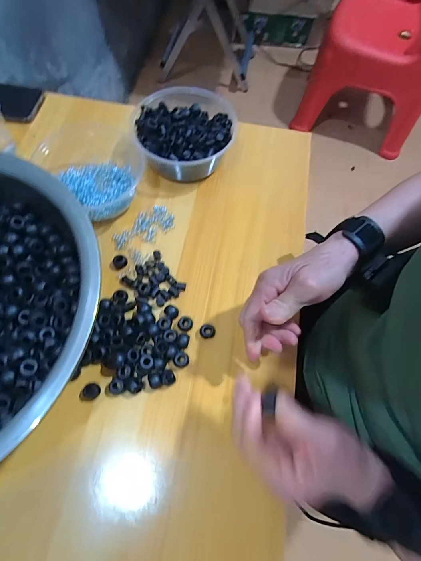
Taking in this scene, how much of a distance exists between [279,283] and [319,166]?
1.049m

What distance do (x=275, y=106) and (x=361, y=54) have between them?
0.496 m

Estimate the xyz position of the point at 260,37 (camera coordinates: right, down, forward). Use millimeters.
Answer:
(216, -1050, 1357)

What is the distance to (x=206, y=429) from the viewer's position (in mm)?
336

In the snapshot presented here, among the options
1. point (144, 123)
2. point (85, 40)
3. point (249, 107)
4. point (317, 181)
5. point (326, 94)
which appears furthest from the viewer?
point (249, 107)

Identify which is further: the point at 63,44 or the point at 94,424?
the point at 63,44

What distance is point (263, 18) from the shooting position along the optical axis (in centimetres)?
127.4

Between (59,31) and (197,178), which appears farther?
(59,31)

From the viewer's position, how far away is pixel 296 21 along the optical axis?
1283 mm

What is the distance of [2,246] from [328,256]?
334mm

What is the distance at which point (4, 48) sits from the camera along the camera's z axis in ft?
2.036

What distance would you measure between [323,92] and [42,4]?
805mm

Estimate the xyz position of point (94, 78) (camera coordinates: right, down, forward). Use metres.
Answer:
(-0.358, -0.628, 0.973)

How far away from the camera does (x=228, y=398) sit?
34.0 centimetres

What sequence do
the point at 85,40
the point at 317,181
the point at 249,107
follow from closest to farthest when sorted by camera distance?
the point at 85,40 < the point at 317,181 < the point at 249,107

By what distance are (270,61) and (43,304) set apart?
1.526 m

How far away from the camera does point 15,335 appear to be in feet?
1.027

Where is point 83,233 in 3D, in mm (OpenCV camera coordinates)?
(-123, -45, 304)

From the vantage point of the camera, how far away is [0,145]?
456 mm

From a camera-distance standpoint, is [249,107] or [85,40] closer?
[85,40]

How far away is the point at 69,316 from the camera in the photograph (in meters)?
0.311

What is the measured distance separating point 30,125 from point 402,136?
1.152 m

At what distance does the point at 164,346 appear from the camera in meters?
0.343
